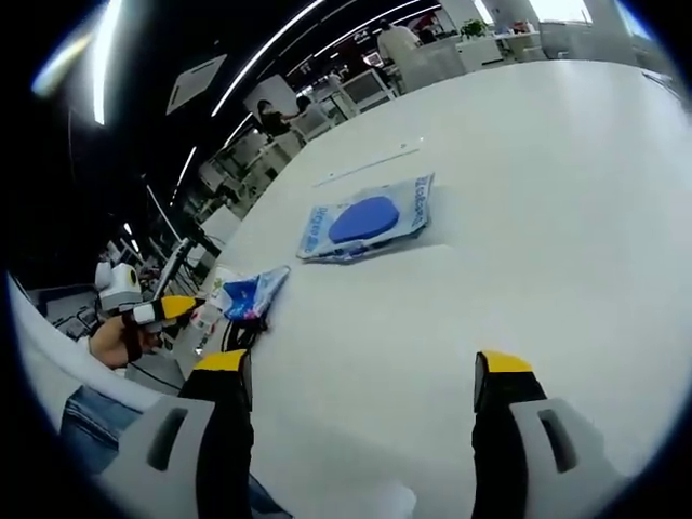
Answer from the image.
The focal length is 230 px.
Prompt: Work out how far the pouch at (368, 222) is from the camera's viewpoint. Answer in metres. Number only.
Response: 0.300

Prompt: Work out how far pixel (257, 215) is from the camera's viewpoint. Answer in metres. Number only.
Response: 0.738

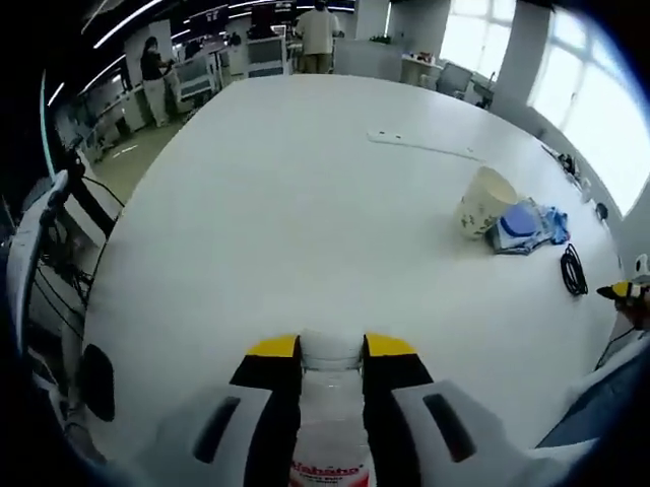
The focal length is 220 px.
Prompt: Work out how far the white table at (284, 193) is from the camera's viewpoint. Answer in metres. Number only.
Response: 0.270

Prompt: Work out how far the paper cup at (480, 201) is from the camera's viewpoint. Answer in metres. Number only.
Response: 0.198

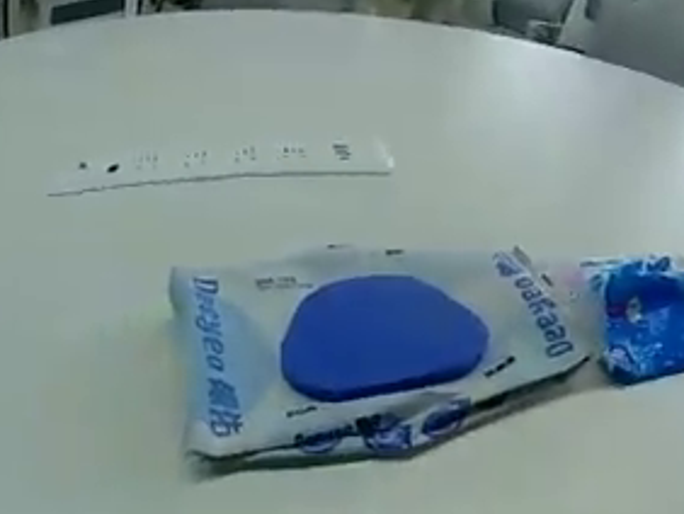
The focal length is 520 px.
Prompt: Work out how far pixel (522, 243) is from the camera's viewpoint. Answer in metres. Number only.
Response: 0.367

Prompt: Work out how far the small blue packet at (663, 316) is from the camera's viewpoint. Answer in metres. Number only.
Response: 0.301

